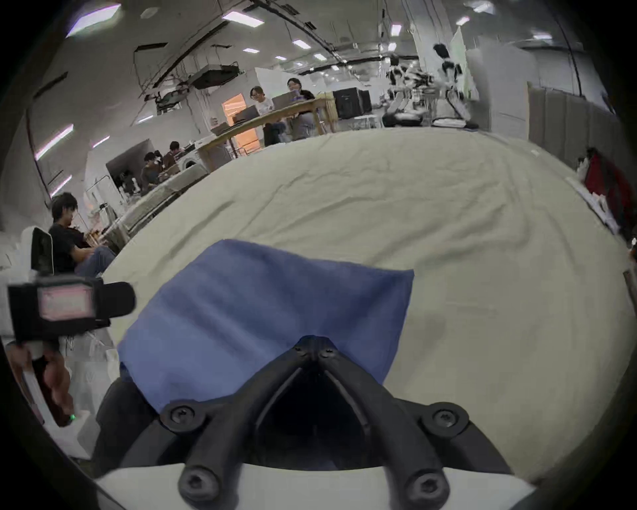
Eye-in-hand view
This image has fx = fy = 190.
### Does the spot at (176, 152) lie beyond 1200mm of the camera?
yes

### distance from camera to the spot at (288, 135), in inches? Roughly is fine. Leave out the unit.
89

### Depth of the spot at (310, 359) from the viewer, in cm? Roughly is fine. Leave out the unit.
8

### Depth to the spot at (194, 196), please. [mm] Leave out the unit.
669

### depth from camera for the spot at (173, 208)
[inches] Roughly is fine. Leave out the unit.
26

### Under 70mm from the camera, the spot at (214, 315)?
no

